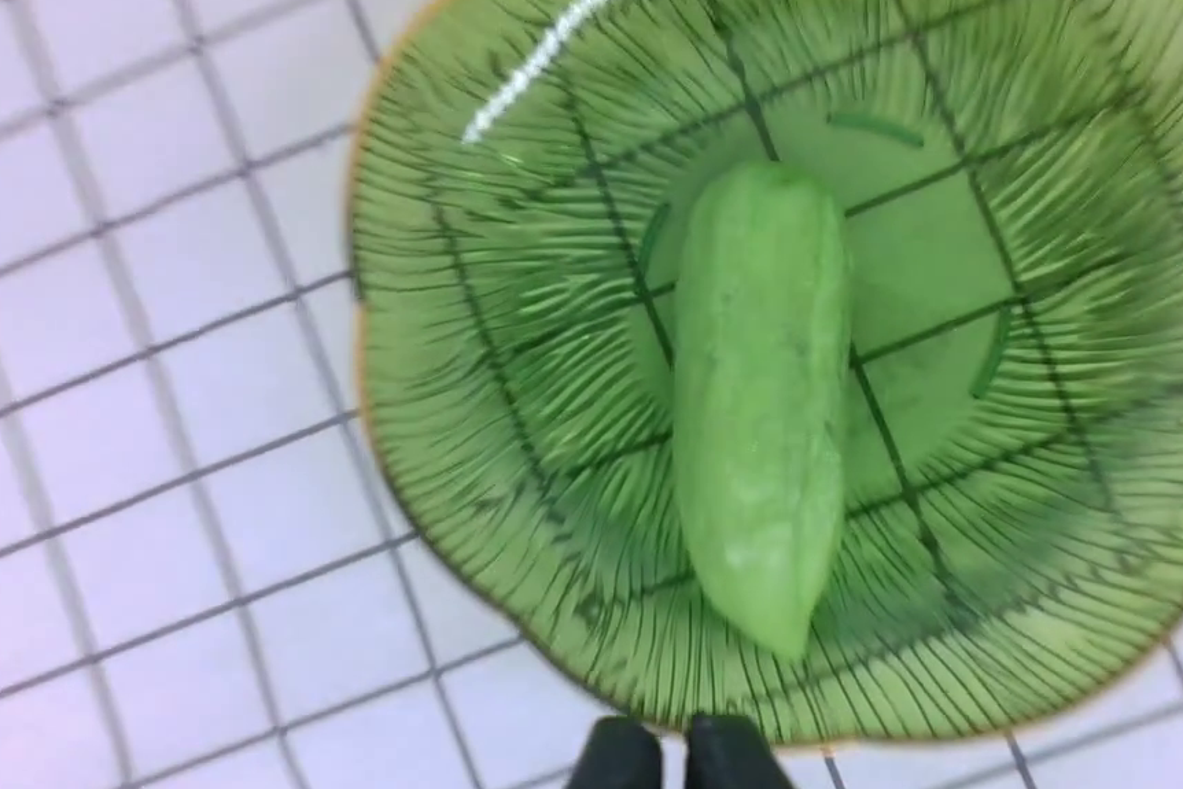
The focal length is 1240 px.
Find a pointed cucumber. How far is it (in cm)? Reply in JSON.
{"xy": [763, 290], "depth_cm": 30.3}
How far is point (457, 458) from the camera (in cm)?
33.7
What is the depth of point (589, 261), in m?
0.355
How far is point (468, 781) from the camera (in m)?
0.350
